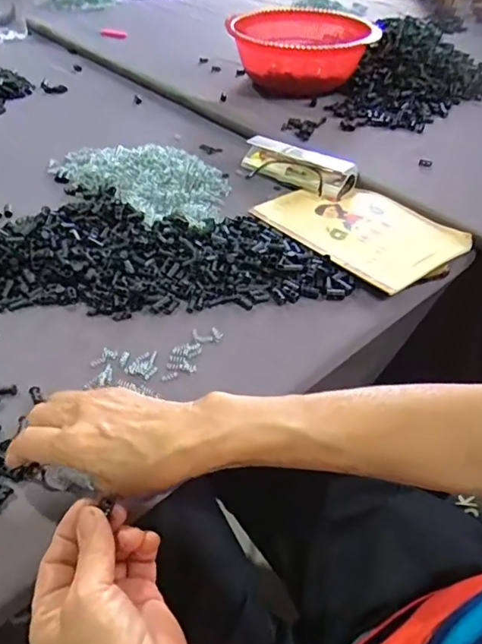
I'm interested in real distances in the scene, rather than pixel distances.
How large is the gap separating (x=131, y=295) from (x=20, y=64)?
0.795m

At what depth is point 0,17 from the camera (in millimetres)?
1205

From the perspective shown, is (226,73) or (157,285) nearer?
(157,285)

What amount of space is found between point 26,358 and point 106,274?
0.116 m

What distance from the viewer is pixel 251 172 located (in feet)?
2.302

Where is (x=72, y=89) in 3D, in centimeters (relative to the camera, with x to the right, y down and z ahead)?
(-30.5, -42.0, 95.7)

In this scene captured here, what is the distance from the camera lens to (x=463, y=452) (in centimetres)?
29.9

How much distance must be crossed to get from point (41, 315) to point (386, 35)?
2.439ft

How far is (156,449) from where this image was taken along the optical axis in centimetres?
31.5

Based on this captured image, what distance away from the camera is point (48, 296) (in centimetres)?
51.0

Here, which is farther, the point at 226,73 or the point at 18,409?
the point at 226,73

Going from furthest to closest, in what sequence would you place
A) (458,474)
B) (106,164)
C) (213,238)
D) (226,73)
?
(226,73)
(106,164)
(213,238)
(458,474)

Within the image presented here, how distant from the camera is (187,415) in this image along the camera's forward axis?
328 millimetres

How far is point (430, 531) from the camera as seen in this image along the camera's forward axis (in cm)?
41.3

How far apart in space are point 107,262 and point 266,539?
30.8 cm

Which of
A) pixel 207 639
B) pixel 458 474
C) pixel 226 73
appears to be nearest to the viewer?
pixel 458 474

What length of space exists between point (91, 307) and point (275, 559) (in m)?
0.285

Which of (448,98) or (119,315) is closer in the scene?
(119,315)

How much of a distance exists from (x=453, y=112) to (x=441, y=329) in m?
0.357

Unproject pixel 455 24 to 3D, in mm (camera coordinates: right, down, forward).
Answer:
(503, -696, 1232)

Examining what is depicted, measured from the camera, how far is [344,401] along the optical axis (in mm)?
324

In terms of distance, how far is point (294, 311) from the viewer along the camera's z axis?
50.9 cm

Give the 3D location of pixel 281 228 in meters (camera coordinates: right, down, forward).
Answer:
(0.047, -0.107, 0.600)
